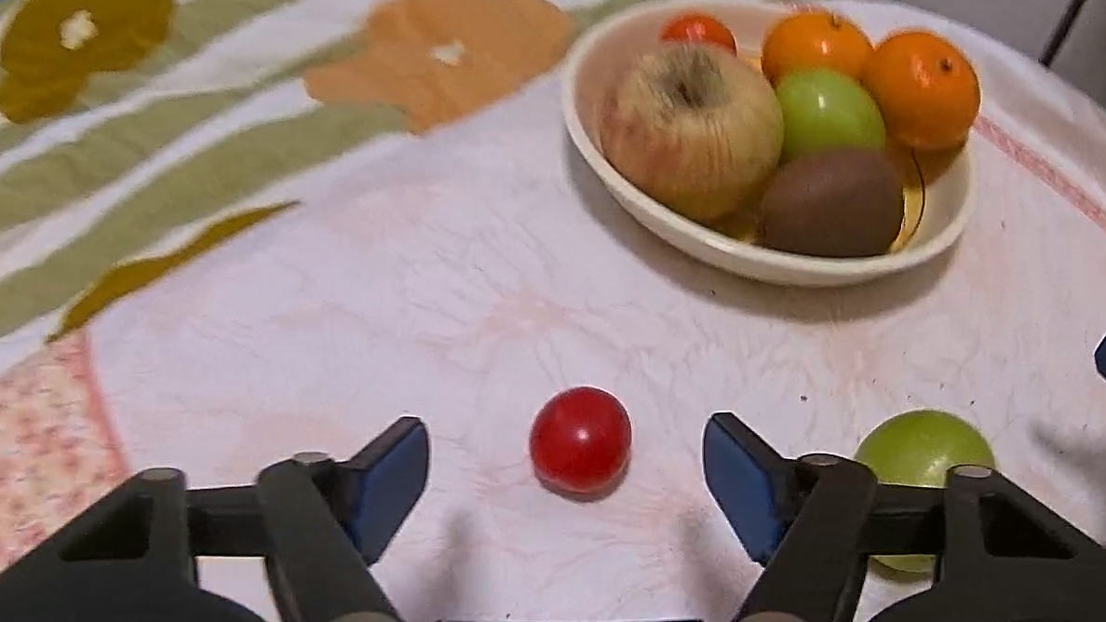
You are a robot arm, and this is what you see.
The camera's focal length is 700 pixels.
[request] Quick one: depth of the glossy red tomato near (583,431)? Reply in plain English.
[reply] In camera coordinates, the glossy red tomato near (583,431) has a depth of 8.3 inches.
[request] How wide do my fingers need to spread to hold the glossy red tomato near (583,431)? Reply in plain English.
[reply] To grasp the glossy red tomato near (583,431), the gripper must open about 1.2 inches.
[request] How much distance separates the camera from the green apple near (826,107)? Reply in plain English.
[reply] The green apple near (826,107) sits 10.9 inches from the camera.
